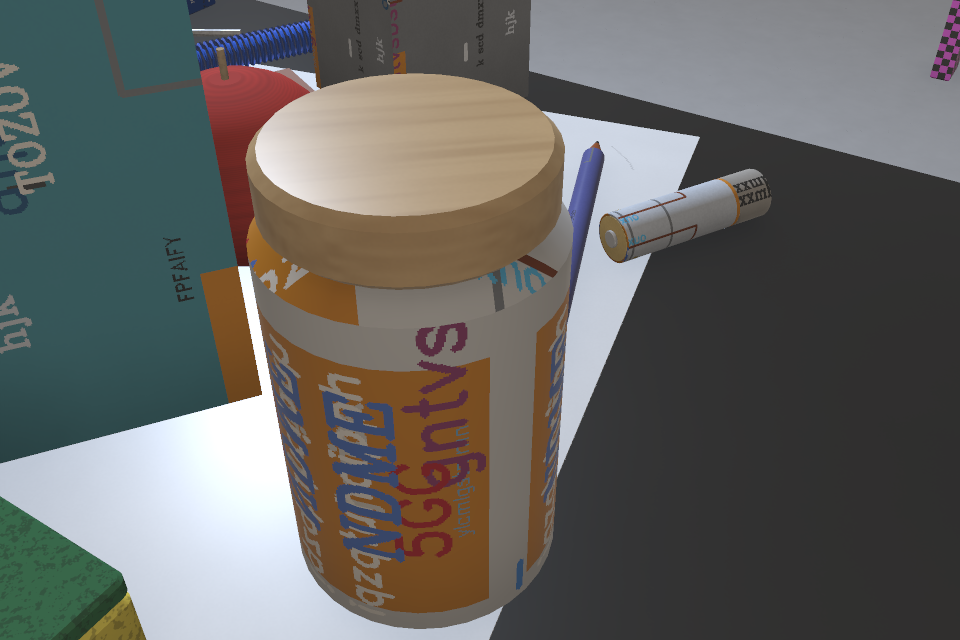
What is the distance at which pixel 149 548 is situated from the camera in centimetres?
24.9

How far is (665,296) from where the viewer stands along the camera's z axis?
33.3 centimetres

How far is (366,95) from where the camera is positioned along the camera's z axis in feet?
0.64

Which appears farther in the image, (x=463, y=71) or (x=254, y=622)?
(x=463, y=71)

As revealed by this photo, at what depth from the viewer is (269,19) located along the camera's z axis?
0.53 meters

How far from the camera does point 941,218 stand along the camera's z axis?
0.37m

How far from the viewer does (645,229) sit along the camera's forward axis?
1.109ft

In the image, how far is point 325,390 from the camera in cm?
18.3

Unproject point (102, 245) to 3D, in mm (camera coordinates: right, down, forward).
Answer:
(-95, -19, 245)

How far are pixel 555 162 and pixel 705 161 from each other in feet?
0.81

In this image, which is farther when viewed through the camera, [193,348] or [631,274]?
[631,274]

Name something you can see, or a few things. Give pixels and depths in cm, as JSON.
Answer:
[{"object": "jar", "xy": [415, 337], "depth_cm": 17.0}]

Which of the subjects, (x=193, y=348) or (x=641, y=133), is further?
(x=641, y=133)

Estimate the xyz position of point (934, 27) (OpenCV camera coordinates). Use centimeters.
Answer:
(122.2, -78.7, 261.9)

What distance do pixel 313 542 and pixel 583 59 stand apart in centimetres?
236.9

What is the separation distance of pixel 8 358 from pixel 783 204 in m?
0.28

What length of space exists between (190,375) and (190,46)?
9.7cm

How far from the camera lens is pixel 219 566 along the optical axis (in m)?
0.24
